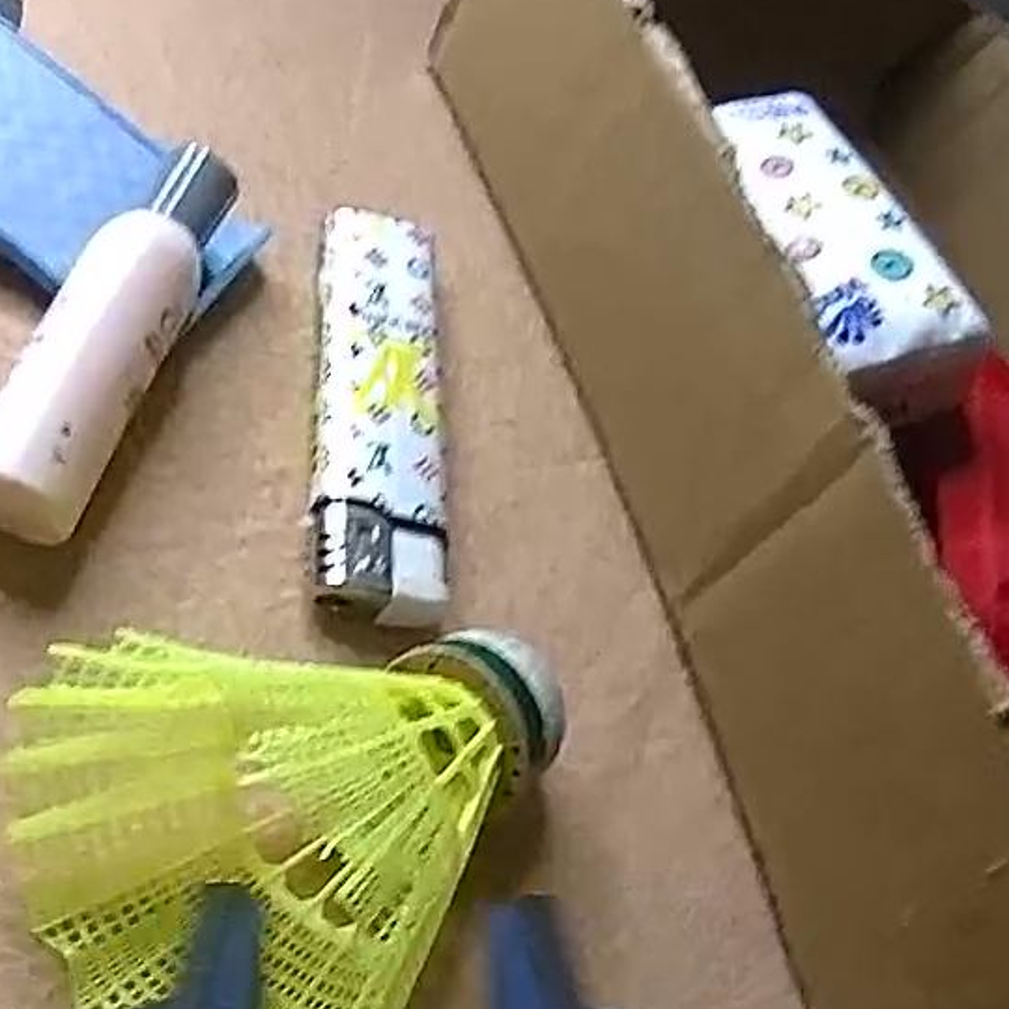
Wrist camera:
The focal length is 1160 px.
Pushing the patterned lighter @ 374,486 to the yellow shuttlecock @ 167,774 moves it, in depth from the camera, closer
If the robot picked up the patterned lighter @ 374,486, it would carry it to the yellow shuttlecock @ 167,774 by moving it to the left in the frame.
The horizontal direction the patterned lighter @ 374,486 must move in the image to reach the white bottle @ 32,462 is left.
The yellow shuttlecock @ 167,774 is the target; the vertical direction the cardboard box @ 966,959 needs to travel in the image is up.
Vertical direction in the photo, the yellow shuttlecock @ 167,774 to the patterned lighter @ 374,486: up.
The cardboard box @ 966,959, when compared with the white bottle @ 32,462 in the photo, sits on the right.
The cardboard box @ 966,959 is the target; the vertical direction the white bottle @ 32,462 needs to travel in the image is down.
